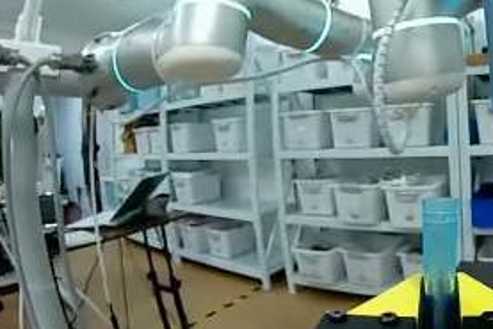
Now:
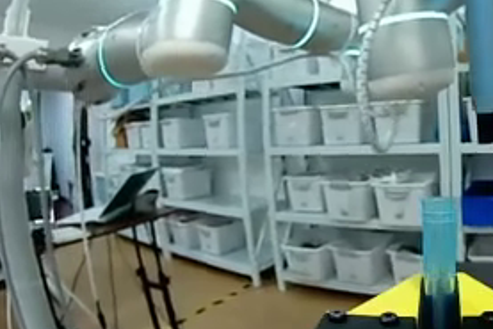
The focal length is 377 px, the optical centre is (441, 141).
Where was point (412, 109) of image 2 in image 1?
[422, 112]
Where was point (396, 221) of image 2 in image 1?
[406, 223]
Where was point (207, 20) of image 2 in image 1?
[222, 25]
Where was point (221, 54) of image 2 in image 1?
[236, 59]
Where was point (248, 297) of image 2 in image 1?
[258, 300]
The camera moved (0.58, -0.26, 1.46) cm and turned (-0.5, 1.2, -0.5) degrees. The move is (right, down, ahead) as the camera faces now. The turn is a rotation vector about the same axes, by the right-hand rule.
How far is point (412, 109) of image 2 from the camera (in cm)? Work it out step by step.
Match in image 1: (422, 112)
Lens distortion: small
Without the rotation = (422, 112) rotated by (0.5, -1.2, 0.5) degrees = (414, 108)
Shift in x = 414 − 412 = 2 px, too small to triangulate
Depth by eye ≈ 202.9 cm
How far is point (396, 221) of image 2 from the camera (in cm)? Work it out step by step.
Match in image 1: (406, 223)
Lens distortion: small
Without the rotation = (406, 223) rotated by (0.5, -1.2, 0.5) degrees = (397, 219)
Shift in y = 219 − 221 = -2 px, too small to triangulate
Depth by eye ≈ 193.6 cm
